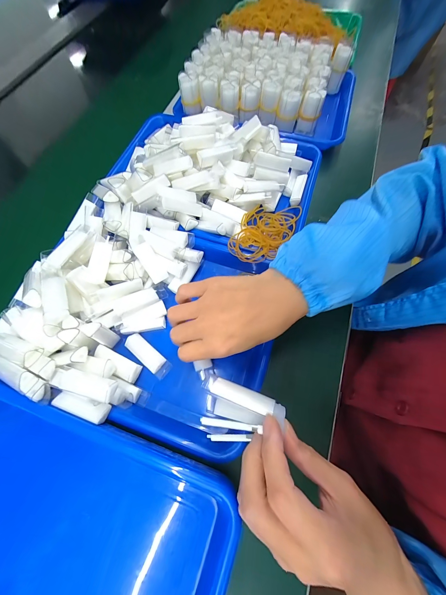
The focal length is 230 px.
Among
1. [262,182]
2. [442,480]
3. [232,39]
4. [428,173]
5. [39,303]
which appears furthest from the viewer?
[232,39]

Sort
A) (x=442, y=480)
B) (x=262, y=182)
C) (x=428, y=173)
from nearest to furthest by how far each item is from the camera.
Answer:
(x=442, y=480) < (x=428, y=173) < (x=262, y=182)

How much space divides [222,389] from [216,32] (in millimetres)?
648

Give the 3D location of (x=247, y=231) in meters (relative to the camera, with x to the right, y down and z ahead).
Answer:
(0.034, -0.094, 0.330)

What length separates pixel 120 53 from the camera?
0.84 m

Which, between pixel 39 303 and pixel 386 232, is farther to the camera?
pixel 39 303

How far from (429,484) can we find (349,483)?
55 mm

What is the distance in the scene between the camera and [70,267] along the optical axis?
0.973ft

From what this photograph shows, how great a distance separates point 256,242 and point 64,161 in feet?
5.93

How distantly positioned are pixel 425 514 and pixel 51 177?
2.21 meters

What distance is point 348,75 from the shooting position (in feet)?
1.62

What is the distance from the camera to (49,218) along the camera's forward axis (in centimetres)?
185.3

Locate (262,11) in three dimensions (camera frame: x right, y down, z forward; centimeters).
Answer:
(8.5, -61.8, 50.4)

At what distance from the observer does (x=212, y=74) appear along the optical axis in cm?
40.4

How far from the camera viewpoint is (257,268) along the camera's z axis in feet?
1.09

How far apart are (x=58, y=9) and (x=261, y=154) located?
3.141 ft

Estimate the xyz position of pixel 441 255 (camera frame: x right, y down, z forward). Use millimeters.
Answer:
(214, -41, 229)

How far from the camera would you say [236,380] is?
283 mm

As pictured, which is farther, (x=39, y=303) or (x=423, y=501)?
(x=39, y=303)

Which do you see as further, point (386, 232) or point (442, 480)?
point (386, 232)

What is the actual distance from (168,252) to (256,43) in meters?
0.46

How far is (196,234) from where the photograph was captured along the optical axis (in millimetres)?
337

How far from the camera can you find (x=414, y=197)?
9.15 inches
